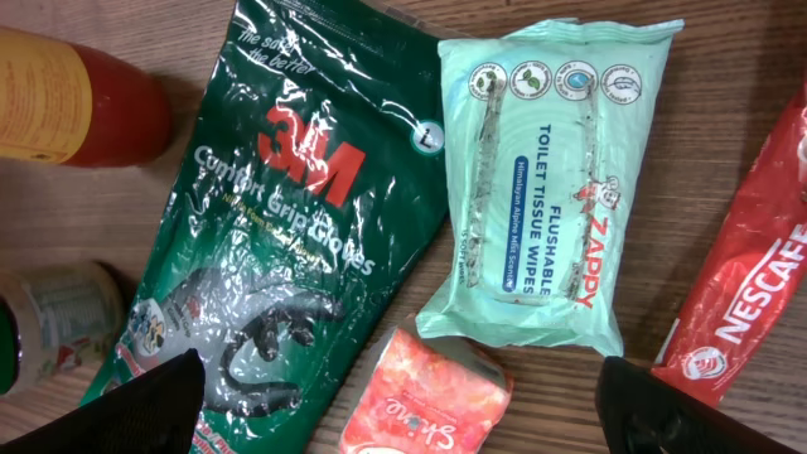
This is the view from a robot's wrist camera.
Is the green pouch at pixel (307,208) to the right of the pale green soft tissue packet or to the left of it, in the image?
left

In this photo, which way must the green pouch travel vertically to reach the pale green soft tissue packet: up or down?
up

